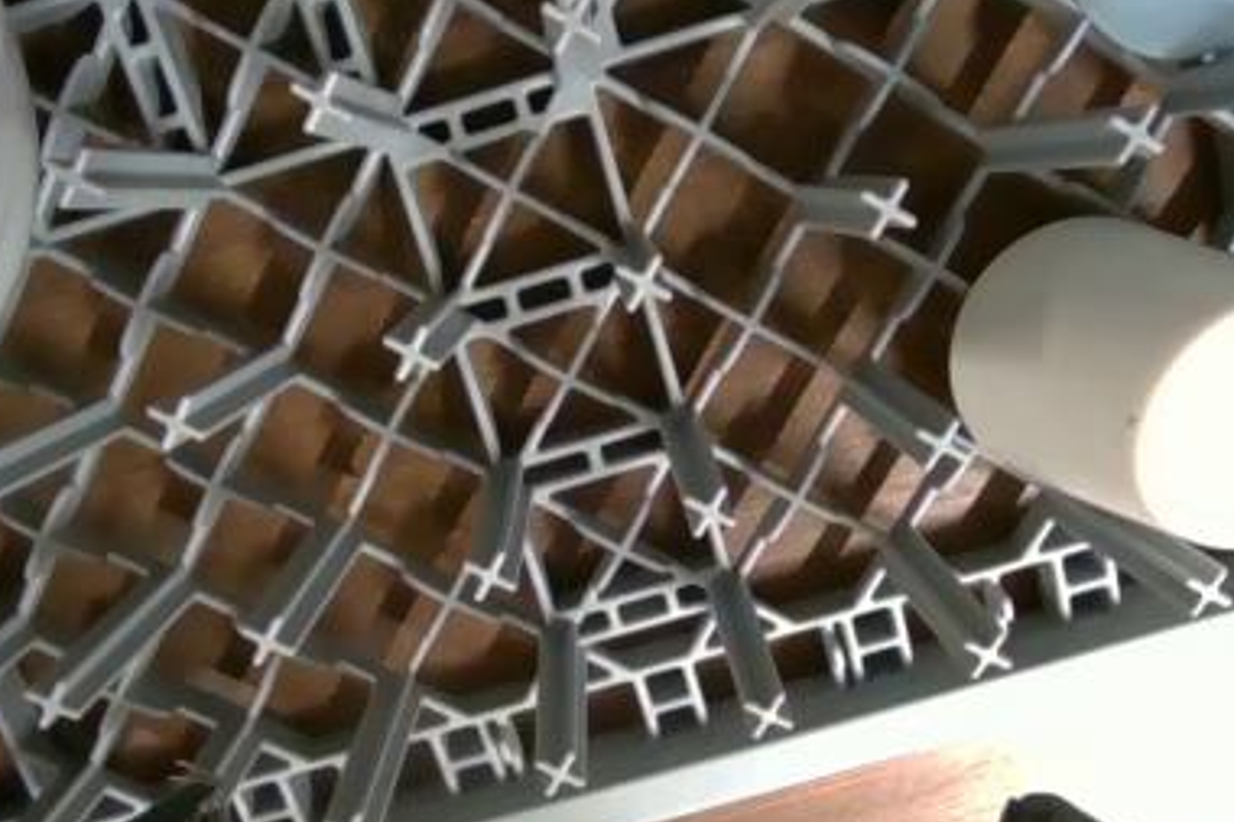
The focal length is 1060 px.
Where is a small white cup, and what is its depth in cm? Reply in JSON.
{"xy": [1170, 378], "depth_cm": 21.6}
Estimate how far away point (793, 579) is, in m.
0.336
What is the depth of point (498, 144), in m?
0.291
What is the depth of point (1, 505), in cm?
31.1
